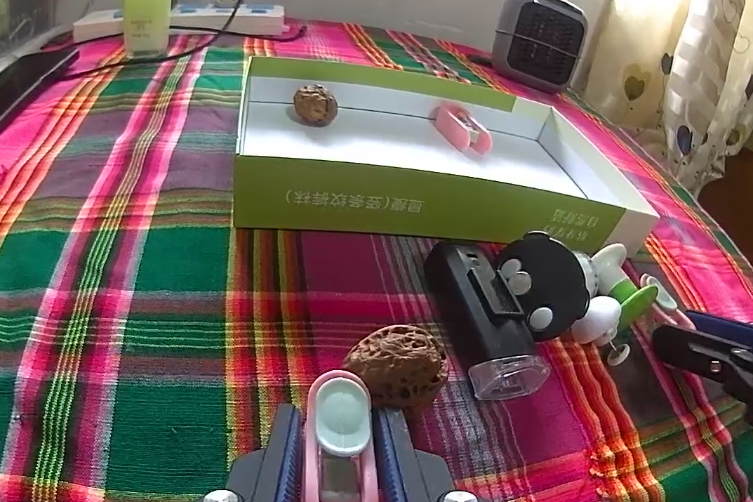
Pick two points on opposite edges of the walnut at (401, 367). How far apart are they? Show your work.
True size ≈ 2.7 cm
Edge pixels: (373, 332), (430, 403)
Apparent size = √((430 - 373)² + (403 - 332)²) = 91 px
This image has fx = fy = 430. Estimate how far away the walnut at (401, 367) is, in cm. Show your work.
Depth = focal length · true size / apparent size = 430 · 2.7 / 91 = 12.8 cm
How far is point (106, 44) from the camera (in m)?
0.363
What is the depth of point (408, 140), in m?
0.266
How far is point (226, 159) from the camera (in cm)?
22.0
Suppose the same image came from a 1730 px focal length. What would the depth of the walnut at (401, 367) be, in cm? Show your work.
Depth = focal length · true size / apparent size = 1730 · 2.7 / 91 = 51.3 cm
